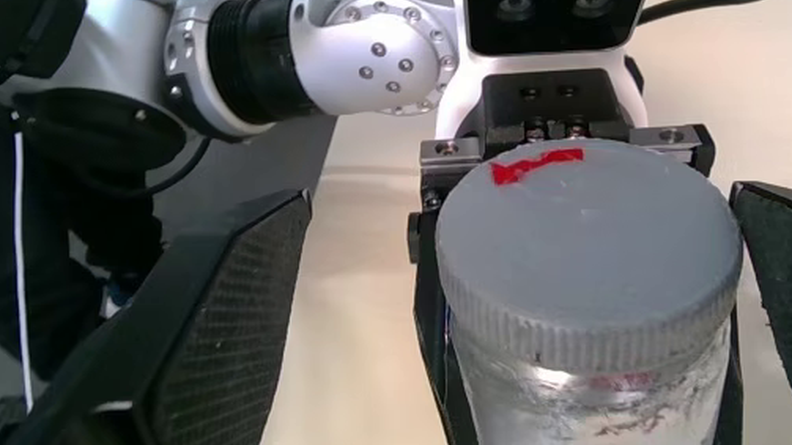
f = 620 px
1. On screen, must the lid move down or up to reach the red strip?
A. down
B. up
B.
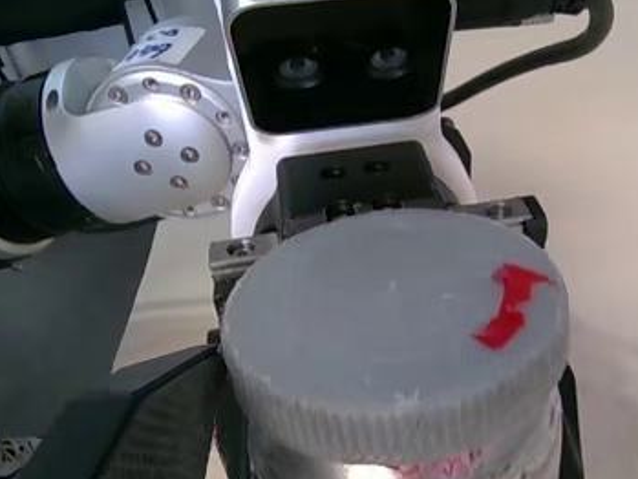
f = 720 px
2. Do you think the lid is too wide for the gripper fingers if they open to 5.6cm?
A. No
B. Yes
A.
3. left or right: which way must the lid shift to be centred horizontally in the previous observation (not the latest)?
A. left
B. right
A.
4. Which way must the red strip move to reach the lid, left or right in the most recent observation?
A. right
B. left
B.
